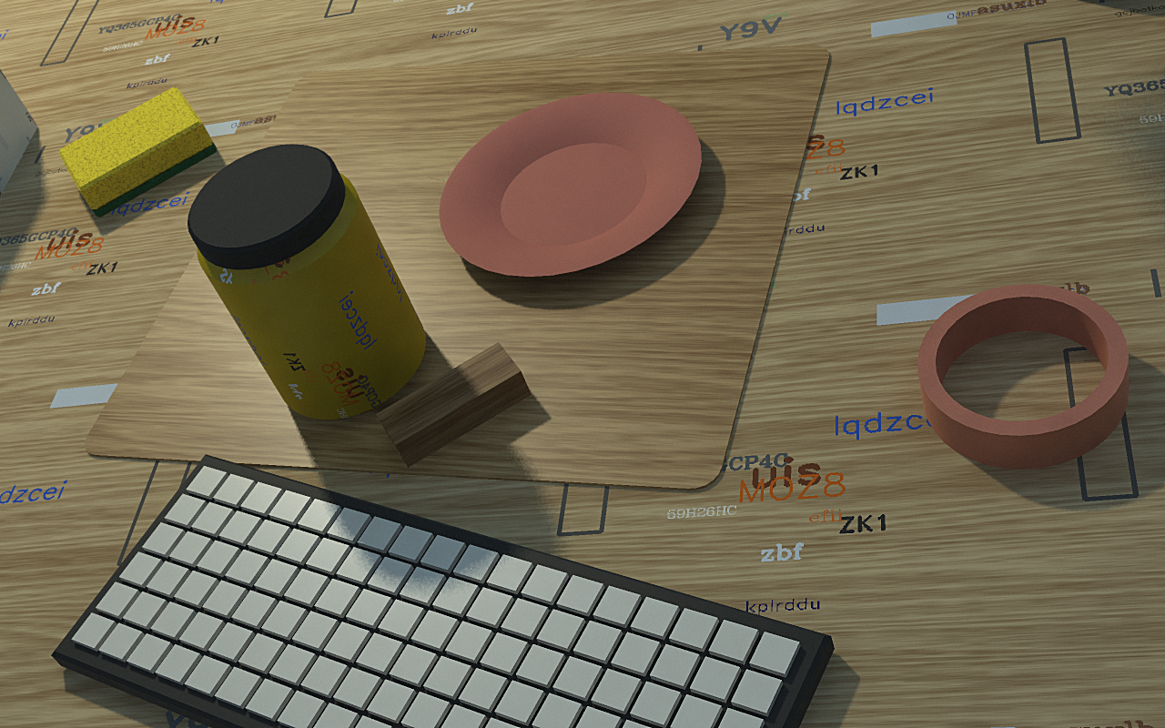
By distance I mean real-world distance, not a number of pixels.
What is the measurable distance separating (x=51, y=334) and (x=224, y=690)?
338 millimetres

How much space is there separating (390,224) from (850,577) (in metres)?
0.388

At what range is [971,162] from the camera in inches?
32.51

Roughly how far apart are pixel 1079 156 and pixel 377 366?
38.6cm

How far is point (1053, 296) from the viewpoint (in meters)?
0.715

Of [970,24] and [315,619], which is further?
[970,24]

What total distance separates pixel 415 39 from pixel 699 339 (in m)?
0.385

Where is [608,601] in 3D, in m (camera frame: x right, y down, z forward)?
(0.011, 0.105, 0.674)

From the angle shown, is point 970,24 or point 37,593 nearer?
point 37,593

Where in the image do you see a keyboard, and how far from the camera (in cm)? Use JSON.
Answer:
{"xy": [413, 625], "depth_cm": 69.4}

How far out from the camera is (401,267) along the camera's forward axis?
891 millimetres

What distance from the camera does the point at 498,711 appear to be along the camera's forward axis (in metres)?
0.651

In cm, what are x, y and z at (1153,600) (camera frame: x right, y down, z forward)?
(23.3, 9.6, 62.3)

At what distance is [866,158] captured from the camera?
85.0 cm

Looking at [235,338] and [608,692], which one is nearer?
[608,692]

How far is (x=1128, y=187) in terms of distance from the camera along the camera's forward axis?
0.782 meters

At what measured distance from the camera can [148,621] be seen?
2.421 ft

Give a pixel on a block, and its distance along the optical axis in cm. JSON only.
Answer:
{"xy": [453, 404], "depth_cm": 77.7}

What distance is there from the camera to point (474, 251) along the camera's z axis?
0.863 metres
